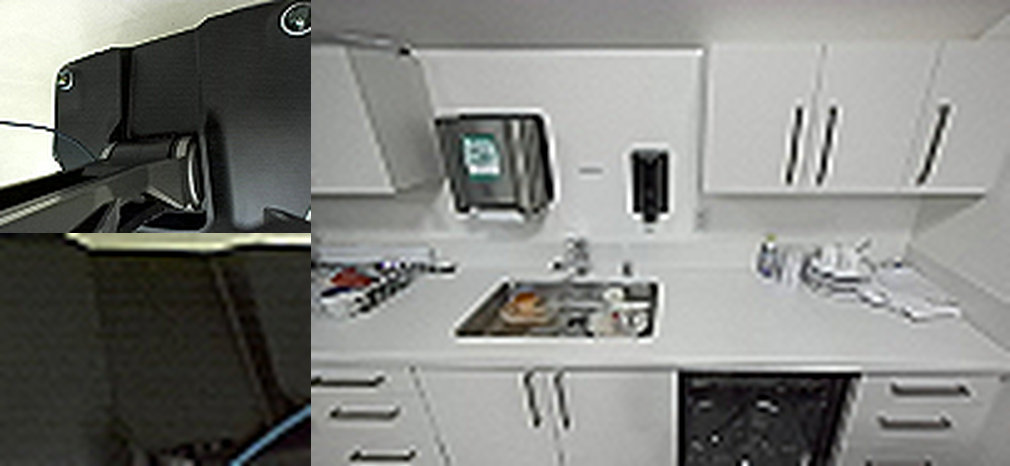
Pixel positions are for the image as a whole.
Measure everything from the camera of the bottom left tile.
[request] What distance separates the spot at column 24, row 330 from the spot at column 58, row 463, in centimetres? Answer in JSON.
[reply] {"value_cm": 12.6}
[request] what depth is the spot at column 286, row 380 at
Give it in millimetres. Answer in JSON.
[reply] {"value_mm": 557}
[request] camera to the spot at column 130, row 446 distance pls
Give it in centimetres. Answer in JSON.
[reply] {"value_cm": 41.6}
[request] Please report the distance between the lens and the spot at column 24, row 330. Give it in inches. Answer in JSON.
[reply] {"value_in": 18.1}
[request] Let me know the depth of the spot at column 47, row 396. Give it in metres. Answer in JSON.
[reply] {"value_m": 0.446}
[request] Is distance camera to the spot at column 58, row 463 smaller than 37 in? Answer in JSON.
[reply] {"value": true}
